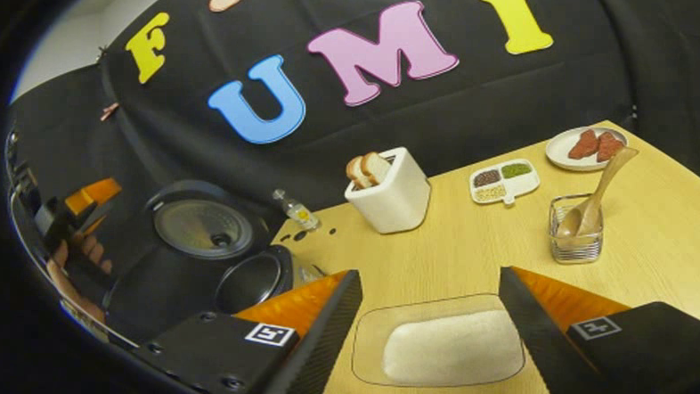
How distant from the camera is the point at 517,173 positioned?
1.714ft

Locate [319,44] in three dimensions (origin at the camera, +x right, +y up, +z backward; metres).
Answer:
(-0.121, 0.478, -0.643)

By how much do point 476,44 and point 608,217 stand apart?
58.8cm

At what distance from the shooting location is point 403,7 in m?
0.524

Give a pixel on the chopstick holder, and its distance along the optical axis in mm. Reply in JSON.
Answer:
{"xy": [576, 232], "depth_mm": 255}

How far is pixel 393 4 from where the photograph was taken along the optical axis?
0.523 metres

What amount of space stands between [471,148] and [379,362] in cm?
70.9

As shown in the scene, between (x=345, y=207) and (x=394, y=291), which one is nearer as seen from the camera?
(x=394, y=291)

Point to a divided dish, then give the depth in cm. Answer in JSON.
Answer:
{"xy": [505, 180], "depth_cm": 53.3}

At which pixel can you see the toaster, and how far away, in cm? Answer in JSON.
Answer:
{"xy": [392, 196], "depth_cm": 55.9}

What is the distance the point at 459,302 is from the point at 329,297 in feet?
1.070

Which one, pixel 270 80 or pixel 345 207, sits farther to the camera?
pixel 345 207

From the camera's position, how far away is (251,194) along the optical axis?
40.27 inches

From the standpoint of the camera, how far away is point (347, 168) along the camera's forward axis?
0.608 meters

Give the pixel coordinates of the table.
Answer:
(681, 241)

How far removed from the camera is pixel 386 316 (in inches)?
16.78

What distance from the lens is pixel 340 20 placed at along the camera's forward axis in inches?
22.95

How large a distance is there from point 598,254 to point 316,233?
76.9cm

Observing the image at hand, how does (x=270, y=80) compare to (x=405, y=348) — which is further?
(x=270, y=80)

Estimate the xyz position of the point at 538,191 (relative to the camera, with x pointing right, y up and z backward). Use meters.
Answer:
(0.382, 0.009, -0.456)

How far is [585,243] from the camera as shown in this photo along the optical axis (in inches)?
9.64

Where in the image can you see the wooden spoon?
(597,192)
